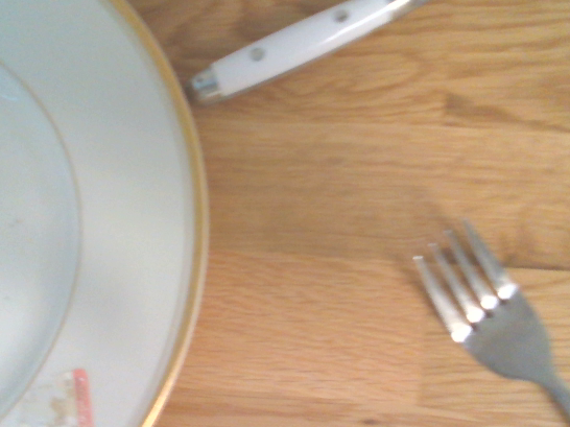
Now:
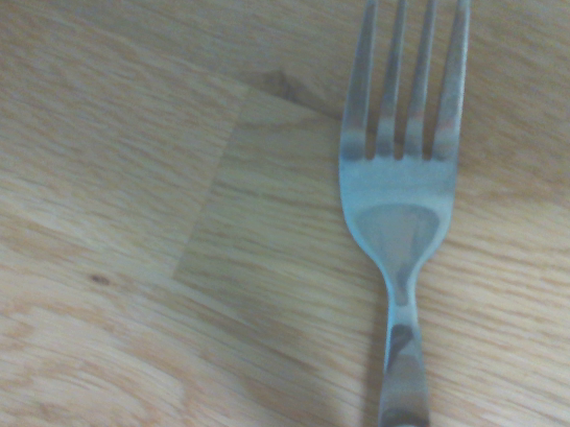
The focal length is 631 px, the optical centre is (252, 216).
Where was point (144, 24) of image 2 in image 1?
[350, 246]
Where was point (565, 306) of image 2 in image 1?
out of view
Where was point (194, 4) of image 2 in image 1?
[377, 223]
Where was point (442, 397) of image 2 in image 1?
out of view
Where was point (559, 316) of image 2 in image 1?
out of view
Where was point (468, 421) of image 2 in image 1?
out of view
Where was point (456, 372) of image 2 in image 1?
out of view
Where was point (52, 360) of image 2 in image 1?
out of view
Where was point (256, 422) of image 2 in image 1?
out of view
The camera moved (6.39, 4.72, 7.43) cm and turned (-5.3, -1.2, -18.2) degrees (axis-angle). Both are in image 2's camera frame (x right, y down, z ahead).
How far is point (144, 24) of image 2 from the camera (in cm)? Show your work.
In image 1: (350, 246)
Lens distortion: small
Corrected for the turn = (350, 246) rotated by (5.3, 1.2, 18.2) degrees = (358, 220)
Parallax in x = 358 - 144 = 214 px
Pixels from centre = 358 - 252 = 106 px
Depth = (focal length * move right - pixels from centre * move ahead) / parallax = (631 * 6.39 - 106 * 7.43) / 214 = (4032.09 - 787.58) / 214 = 3244.51 / 214 = 15.2 cm
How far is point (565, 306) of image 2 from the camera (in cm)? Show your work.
In image 1: out of view, so can't triangulate
Depth ~ 14.5 cm
